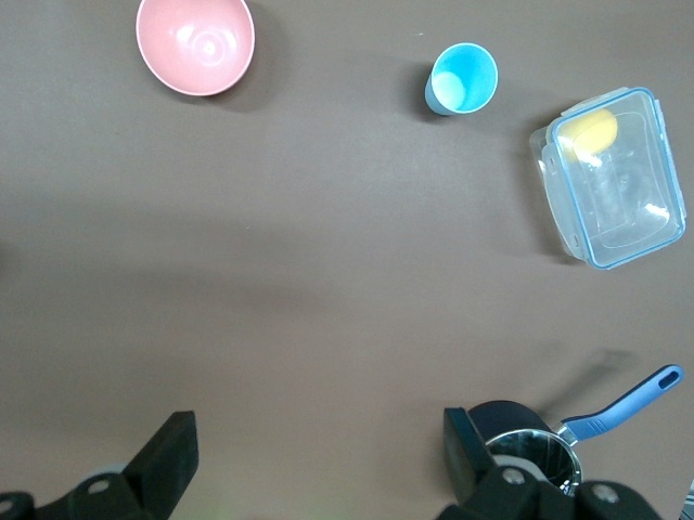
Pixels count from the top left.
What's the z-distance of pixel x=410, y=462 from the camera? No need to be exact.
66 cm
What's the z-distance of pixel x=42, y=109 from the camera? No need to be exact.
53 cm
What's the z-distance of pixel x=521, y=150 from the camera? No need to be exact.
57 cm
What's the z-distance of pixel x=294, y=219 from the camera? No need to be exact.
57 cm
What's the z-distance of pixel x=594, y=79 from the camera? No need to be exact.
56 cm
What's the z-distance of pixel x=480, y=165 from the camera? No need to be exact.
57 cm
